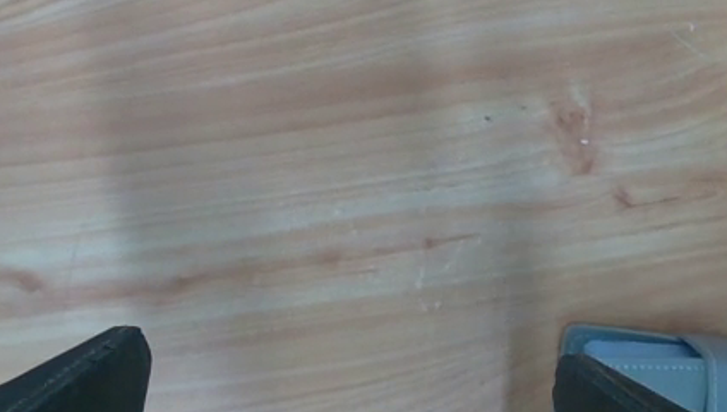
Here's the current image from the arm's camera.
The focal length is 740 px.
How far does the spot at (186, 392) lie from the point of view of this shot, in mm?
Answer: Depth: 268 mm.
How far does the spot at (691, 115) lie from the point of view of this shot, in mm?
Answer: Depth: 287 mm.
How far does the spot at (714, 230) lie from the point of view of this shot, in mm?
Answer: Depth: 288 mm.
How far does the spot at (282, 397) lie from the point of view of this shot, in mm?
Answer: Depth: 271 mm.
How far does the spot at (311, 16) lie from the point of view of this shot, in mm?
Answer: Depth: 273 mm.
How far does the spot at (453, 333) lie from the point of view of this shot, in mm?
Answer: Depth: 278 mm.
